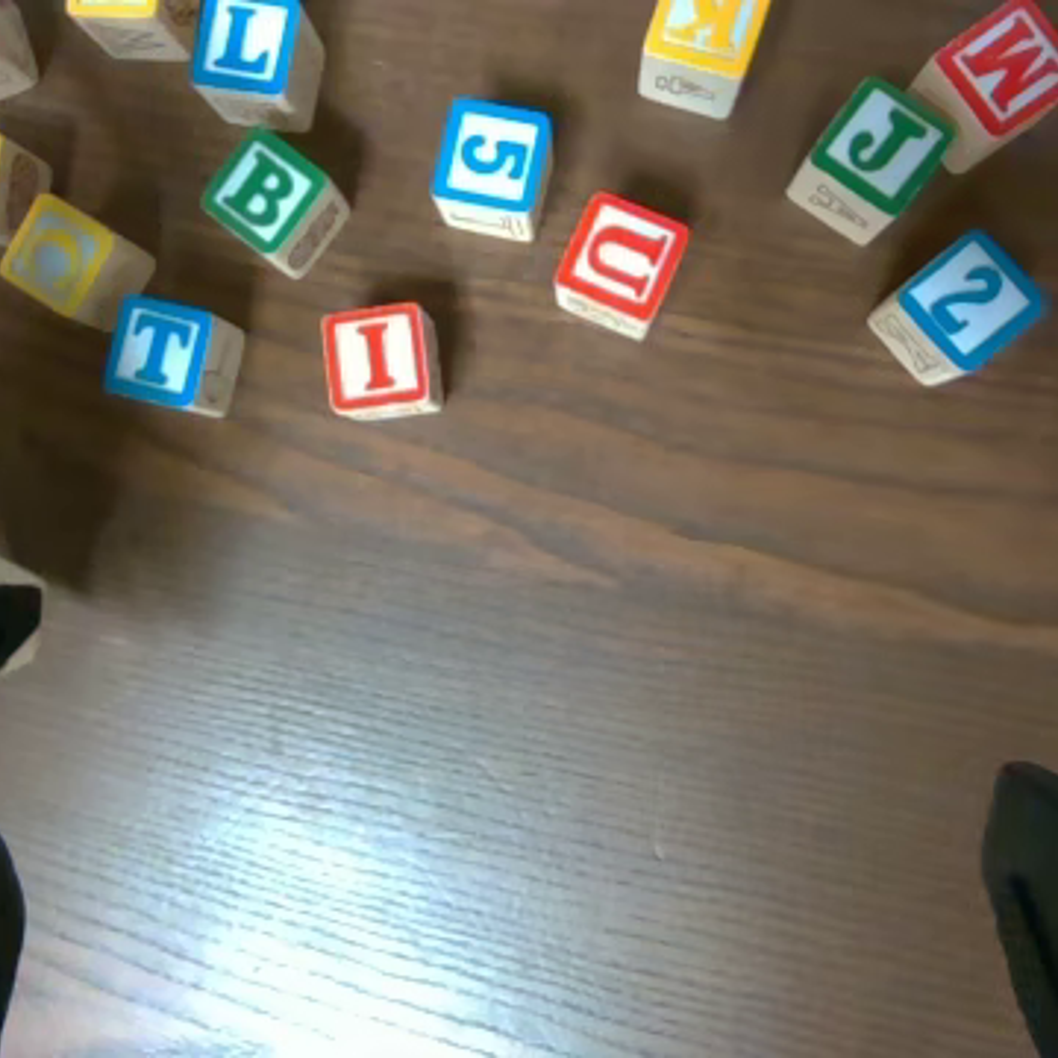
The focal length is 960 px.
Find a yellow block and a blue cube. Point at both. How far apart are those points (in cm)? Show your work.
Yellow block: at (60, 248), depth ≈ 29.3 cm
Blue cube: at (498, 136), depth ≈ 27.6 cm
Gap across the image ≈ 13.7 cm
Depth gap = 29.3 − 27.6 = 1.7 cm
Total distance = √(gap across the image² + depth gap²) = √(13.7² + 1.7²) = 13.8 cm
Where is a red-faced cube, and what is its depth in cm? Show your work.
Position in the image: (380, 339)
Opposite edges: (326, 369), (437, 355)
Span in pixels = √((437 − 326)² + (369 − 355)²) = 112 px
True span ≈ 3.3 cm
Distance = focal length × true span / span in pixels = 960 × 3.3 / 112 = 28.3 cm
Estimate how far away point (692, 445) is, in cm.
30.0
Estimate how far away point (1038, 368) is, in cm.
28.8
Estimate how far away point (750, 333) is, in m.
0.30
